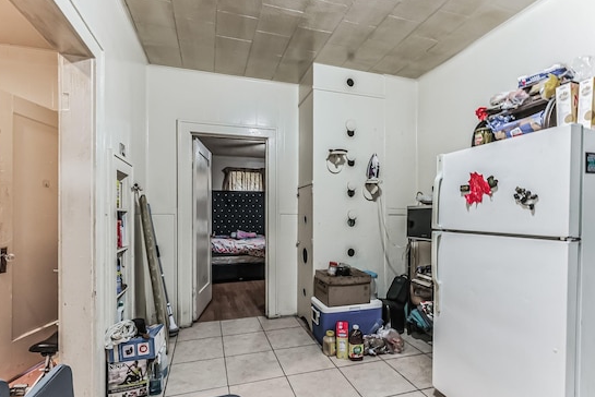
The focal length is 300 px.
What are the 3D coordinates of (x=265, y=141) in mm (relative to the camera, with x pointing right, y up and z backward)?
(-377, 667, -3469)

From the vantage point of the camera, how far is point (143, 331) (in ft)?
6.62

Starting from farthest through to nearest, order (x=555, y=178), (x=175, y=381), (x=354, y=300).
(x=354, y=300)
(x=175, y=381)
(x=555, y=178)

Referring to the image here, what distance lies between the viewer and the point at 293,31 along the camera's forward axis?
2.56m

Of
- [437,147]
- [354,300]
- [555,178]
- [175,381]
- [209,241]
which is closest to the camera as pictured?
[555,178]

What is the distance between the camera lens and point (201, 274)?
3571 millimetres

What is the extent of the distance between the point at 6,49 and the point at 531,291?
406 cm

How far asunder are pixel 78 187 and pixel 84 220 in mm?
193

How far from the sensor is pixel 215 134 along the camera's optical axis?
330cm

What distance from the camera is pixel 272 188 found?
3.46 m

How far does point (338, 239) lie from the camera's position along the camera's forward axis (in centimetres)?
318

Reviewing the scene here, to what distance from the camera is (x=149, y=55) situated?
2908 millimetres

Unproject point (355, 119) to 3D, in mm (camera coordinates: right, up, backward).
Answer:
(629, 866, -3288)

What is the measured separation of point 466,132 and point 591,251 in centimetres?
176

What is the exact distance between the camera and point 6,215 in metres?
2.02

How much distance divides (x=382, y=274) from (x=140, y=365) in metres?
2.48

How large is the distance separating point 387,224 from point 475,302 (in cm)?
172

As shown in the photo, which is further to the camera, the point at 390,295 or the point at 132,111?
the point at 390,295

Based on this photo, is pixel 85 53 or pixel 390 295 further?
pixel 390 295

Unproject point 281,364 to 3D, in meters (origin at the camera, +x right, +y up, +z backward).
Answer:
(-0.14, -1.36, -2.39)

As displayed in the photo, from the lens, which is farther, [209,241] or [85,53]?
[209,241]

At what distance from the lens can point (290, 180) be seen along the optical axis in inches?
140

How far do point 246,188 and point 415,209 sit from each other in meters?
5.02
